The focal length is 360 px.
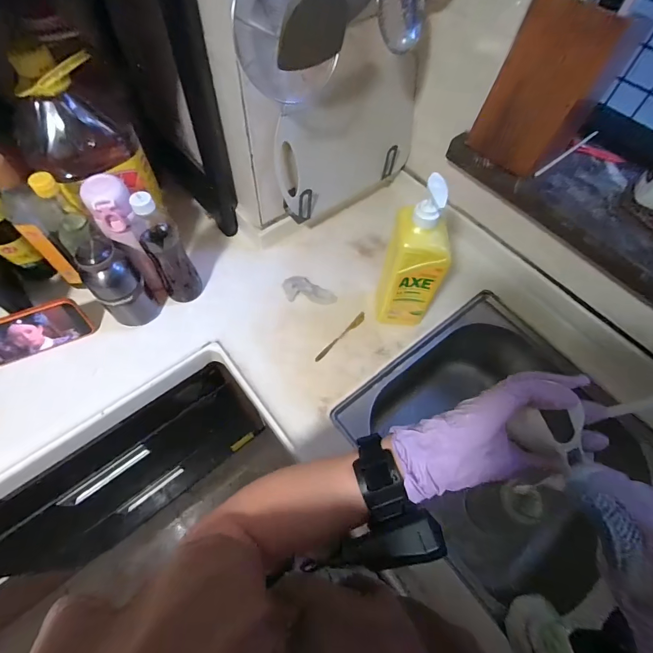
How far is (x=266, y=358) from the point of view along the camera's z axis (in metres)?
0.649

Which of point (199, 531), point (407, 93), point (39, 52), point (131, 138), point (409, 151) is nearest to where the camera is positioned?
point (199, 531)

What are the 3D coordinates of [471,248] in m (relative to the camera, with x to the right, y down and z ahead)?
(0.314, -0.169, 0.790)

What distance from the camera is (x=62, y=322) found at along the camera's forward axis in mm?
622

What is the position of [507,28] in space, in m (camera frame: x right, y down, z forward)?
(0.262, -0.431, 0.527)

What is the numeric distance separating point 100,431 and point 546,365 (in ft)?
2.652

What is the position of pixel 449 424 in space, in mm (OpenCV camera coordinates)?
(104, 83, 306)

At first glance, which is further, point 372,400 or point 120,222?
point 372,400

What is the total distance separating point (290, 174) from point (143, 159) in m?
0.248

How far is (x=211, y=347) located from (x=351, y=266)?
313mm

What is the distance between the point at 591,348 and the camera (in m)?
0.650

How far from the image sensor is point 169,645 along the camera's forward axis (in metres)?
0.156

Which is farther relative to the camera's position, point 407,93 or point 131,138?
point 407,93

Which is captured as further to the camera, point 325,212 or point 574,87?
point 325,212

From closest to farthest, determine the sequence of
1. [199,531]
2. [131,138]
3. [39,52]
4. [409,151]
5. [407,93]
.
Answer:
[199,531], [39,52], [131,138], [407,93], [409,151]

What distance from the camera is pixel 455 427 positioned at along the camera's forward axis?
305 millimetres

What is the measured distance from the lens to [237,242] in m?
0.768

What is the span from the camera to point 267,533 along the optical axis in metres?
0.309

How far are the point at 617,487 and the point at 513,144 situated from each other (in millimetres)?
510

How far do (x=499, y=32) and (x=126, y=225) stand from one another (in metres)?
0.626

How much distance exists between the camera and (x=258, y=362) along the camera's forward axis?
25.33 inches

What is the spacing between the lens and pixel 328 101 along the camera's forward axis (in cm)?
61.8

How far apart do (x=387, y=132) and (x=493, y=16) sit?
0.239 metres
